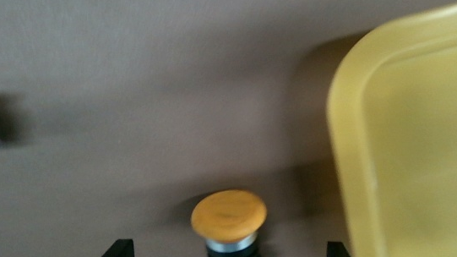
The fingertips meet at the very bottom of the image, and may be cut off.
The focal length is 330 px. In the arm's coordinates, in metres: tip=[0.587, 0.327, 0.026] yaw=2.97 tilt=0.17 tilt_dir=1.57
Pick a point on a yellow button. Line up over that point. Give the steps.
Yellow button: pixel (231, 252)
Where the gripper would land: (234, 246)
Offset right in the image ≈ -0.002 m
Offset up in the image ≈ -0.003 m
Image right, in the arm's axes = (cos(yaw), sin(yaw)) = (cos(2.97), sin(2.97)) = (-0.985, 0.171)
Image up, in the arm's axes = (-sin(yaw), cos(yaw)) = (-0.171, -0.985)
Move = offset right × image right + offset up × image up = -0.002 × (-0.985, 0.171) + (-0.003) × (-0.171, -0.985) = (0.002, 0.003) m
Target = tip + move = (0.587, 0.327) + (0.002, 0.003) = (0.589, 0.330) m
Distance to move = √(0.002² + 0.003²) = 0.004 m
Lined up before the move (within 0.02 m)? 0.004 < 0.02, so yes
